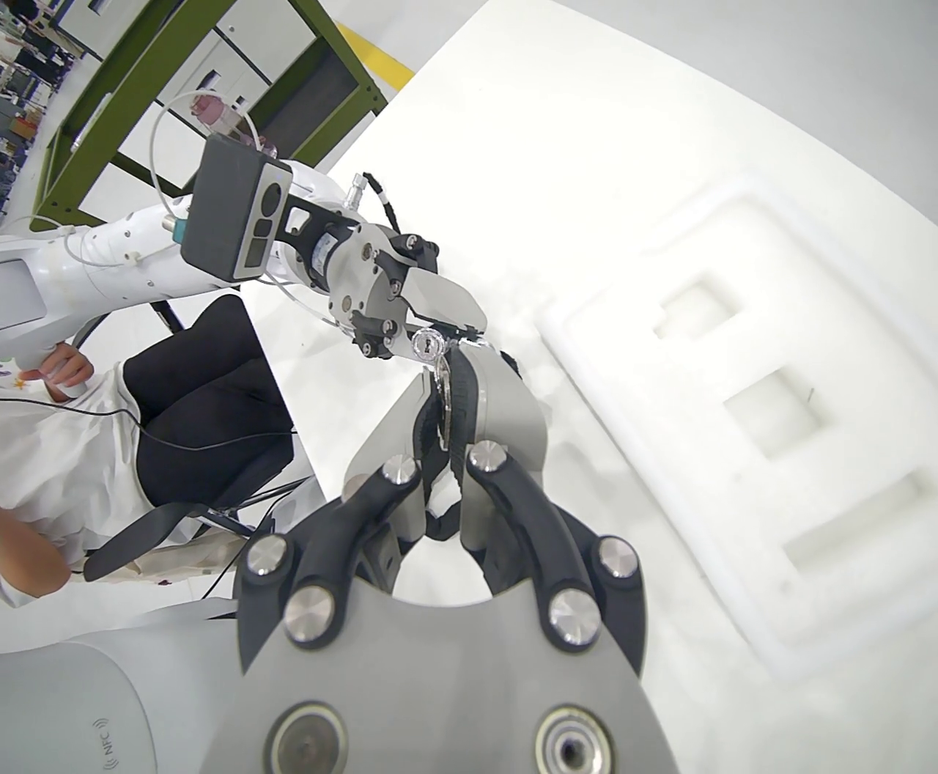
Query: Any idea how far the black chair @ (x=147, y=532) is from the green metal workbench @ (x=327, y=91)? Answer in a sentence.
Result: The straight-line distance between the black chair @ (x=147, y=532) and the green metal workbench @ (x=327, y=91) is 110.4 cm.
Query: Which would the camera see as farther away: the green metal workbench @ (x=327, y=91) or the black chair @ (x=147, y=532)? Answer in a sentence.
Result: In terms of distance to the camera, between the green metal workbench @ (x=327, y=91) and the black chair @ (x=147, y=532) the larger belongs to the green metal workbench.
